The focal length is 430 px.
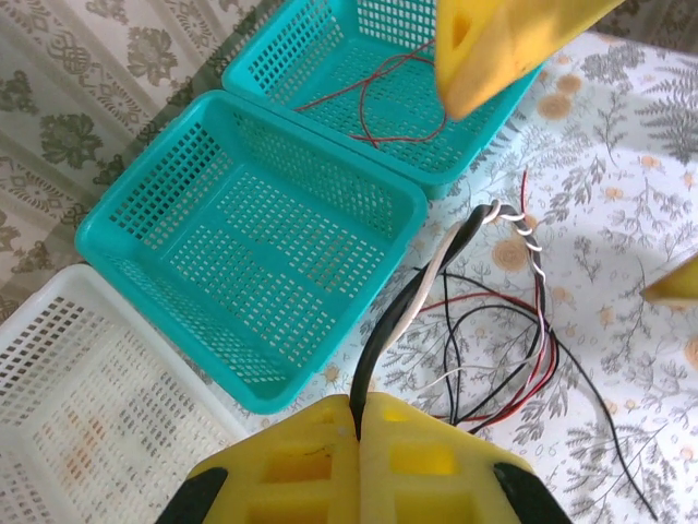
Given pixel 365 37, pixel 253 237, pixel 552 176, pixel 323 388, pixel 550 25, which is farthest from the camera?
pixel 365 37

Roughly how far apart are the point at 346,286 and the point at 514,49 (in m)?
0.42

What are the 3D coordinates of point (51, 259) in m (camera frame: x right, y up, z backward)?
(-0.383, 0.004, -0.535)

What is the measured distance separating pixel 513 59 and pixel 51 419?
0.64m

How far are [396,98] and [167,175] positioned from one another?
12.99 inches

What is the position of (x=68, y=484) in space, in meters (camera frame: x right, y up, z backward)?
(-0.329, -0.256, -0.486)

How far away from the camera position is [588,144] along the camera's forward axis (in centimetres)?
51.1

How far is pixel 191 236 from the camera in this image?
0.59 metres

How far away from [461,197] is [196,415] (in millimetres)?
406

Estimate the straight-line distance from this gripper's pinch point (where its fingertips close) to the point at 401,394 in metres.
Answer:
0.37

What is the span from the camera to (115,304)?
0.45 meters

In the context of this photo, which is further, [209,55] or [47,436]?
[209,55]

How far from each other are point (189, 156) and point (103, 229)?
141mm

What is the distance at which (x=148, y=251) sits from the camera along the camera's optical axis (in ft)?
1.86

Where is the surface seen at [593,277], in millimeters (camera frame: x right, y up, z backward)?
(257, -16, -449)

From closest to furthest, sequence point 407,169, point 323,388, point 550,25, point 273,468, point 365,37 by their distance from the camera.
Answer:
point 273,468, point 550,25, point 407,169, point 323,388, point 365,37

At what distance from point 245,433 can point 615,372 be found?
0.35 meters

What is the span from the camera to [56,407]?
52.7cm

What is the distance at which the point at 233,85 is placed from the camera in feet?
1.77

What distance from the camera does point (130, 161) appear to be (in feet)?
1.83

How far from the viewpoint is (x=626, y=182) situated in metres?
0.48

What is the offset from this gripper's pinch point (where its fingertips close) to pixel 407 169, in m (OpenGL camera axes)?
(0.053, 0.128, -0.336)

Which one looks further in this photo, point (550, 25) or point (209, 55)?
point (209, 55)

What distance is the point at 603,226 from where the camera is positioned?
0.47m

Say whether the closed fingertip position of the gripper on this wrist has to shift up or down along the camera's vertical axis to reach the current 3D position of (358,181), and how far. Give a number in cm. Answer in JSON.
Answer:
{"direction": "up", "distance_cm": 12.3}

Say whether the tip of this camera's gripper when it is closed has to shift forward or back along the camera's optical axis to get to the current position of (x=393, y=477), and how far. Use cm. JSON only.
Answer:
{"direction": "back", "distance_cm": 3.2}

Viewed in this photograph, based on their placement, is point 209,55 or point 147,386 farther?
point 209,55
